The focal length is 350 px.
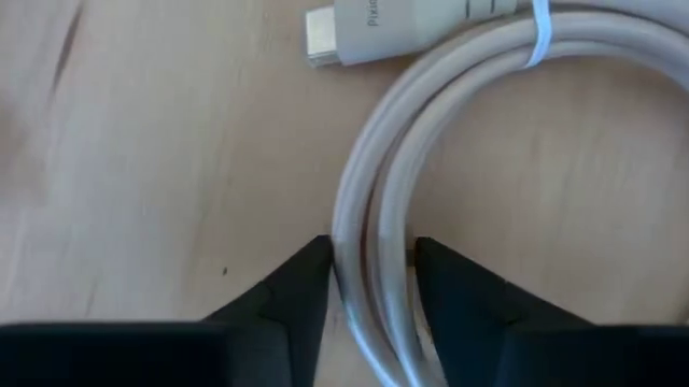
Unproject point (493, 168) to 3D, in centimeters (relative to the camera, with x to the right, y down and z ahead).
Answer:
(4.4, -0.7, 10.3)

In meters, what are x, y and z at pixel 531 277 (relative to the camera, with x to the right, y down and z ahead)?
(0.057, 0.027, 0.107)

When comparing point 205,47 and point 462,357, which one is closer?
point 462,357

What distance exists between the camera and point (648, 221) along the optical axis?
10.6 cm

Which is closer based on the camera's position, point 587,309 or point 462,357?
point 462,357

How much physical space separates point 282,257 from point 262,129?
0.038 meters

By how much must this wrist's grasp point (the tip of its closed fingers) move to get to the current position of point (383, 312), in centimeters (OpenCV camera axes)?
(0.1, 1.5, -1.1)

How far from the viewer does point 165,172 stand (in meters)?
0.099

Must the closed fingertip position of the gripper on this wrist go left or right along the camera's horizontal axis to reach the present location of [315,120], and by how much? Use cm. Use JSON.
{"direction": "left", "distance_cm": 1.9}

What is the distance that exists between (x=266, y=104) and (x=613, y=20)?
0.093 metres

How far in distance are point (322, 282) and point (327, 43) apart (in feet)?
0.209

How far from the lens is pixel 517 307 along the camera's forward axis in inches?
2.50

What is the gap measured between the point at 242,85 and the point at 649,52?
0.360ft

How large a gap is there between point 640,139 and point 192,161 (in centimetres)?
13.2

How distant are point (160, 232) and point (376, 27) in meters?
0.083

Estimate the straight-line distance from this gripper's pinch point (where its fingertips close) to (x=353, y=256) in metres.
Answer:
0.015

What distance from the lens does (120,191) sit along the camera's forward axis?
3.91 inches

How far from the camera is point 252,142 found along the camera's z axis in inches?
3.92

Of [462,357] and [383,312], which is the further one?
[383,312]

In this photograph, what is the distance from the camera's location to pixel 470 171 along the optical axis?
10.2 cm

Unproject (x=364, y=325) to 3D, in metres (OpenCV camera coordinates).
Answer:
(0.006, 0.038, 0.098)

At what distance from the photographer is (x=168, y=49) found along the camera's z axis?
97mm

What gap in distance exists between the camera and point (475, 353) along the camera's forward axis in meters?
0.070

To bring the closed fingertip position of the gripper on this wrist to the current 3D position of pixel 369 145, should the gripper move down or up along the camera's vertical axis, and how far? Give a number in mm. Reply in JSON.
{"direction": "up", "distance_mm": 31}

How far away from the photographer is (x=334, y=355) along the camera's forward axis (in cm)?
10.6
